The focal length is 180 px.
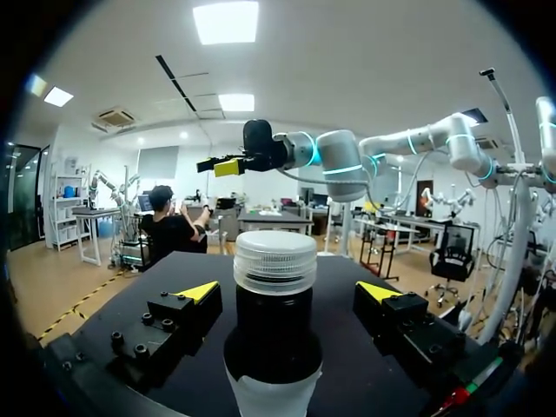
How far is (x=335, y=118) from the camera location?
3081mm

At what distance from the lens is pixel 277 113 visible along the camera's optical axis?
3.05 m

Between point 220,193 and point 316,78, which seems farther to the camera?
point 220,193

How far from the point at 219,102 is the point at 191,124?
1000 mm

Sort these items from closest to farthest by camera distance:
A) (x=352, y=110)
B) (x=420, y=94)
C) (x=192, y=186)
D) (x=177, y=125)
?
(x=420, y=94) < (x=352, y=110) < (x=177, y=125) < (x=192, y=186)

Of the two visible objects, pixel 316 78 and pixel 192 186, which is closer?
pixel 316 78

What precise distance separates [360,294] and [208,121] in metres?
3.92

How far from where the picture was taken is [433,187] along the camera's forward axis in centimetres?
440.7

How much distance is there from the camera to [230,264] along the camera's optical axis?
1.806 feet

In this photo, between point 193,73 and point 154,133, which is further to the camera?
point 154,133

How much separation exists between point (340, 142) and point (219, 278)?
451 mm

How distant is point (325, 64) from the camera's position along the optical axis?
1.58 metres

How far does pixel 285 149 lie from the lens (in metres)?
0.41

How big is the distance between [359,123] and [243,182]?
9.821 ft

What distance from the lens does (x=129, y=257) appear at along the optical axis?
1784mm

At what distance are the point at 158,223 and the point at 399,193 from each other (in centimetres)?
566.2

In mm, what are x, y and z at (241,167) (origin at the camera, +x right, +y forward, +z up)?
(-74, 304, 81)

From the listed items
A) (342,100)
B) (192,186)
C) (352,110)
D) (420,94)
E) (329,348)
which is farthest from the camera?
(192,186)

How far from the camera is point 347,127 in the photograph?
11.181 ft

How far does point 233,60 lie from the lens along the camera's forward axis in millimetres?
1507

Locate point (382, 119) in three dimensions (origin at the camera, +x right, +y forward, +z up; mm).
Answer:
(1827, 2737, 1768)

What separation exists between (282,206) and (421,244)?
4.30 m

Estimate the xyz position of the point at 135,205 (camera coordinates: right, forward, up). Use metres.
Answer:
(-2.287, 2.163, 0.141)
